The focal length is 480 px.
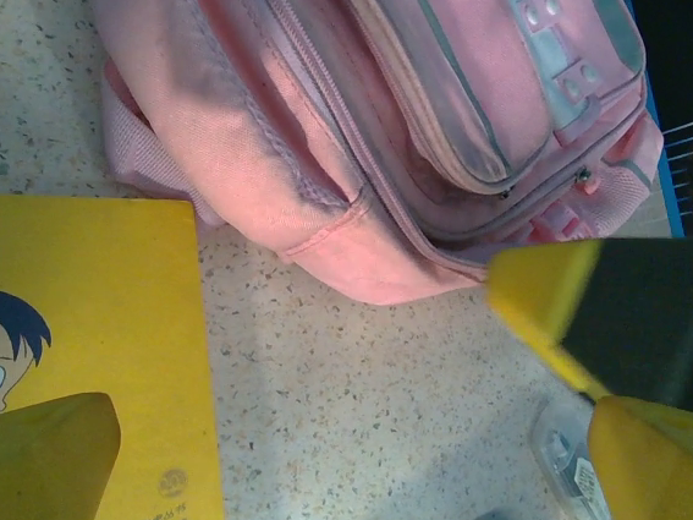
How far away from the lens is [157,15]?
0.543 ft

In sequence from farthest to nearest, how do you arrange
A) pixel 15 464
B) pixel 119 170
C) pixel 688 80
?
pixel 688 80 > pixel 119 170 > pixel 15 464

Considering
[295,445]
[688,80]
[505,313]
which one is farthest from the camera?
[688,80]

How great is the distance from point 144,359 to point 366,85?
0.472 ft

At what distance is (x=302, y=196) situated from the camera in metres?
0.18

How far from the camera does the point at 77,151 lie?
0.19 meters

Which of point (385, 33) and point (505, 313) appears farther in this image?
point (385, 33)

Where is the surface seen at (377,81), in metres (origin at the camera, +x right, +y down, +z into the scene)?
(0.014, -0.081, 0.213)

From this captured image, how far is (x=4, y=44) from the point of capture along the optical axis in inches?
6.91

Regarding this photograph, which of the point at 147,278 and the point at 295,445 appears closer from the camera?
the point at 147,278

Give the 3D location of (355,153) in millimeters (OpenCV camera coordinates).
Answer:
(3, -42, 185)

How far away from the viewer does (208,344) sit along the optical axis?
8.08 inches

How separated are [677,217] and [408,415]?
510mm

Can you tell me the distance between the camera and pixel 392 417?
0.852 feet

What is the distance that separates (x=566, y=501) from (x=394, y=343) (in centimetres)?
18.3

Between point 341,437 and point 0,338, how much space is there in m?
0.15

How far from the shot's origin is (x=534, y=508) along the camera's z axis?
31.9cm

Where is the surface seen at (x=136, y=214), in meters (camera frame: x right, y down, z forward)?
(-0.080, -0.017, 0.181)

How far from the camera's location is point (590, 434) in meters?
0.10

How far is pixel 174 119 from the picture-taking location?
0.563 ft

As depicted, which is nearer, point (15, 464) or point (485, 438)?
point (15, 464)

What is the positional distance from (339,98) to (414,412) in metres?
0.18
